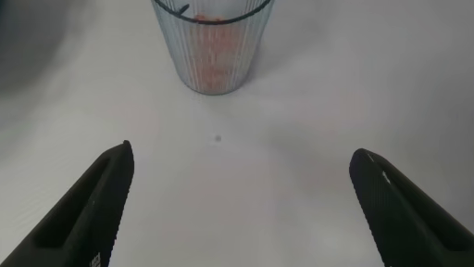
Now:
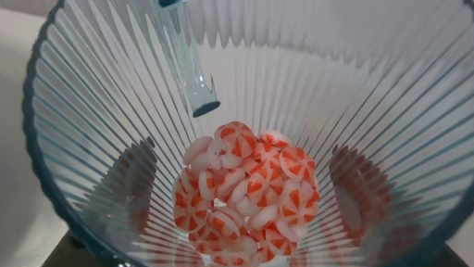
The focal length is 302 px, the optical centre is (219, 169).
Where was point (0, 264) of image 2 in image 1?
[43, 64]
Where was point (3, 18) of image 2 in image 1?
out of view
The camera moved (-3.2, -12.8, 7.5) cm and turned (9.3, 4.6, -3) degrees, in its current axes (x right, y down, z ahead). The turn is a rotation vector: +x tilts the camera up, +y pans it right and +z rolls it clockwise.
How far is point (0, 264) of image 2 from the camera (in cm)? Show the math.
Match in image 1: (43, 64)
Lens distortion: small
Corrected for the turn = (43, 64) rotated by (-9.3, -4.6, 3) degrees = (23, 103)
Shift in y = 103 − 264 = -161 px
Pixels from centre = 103 − 169 = -66 px
Depth = (focal length × move down − pixels from centre × move ahead) ÷ shift = (302 × (-12.8) − (-66) × 7.5) ÷ (-161) = (-3865.6 − (-495)) ÷ (-161) = -3370.6 ÷ (-161) = 20.9 cm
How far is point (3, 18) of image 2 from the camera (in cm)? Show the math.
Match in image 1: out of view, so can't triangulate
Depth by eye ≈ 28.1 cm
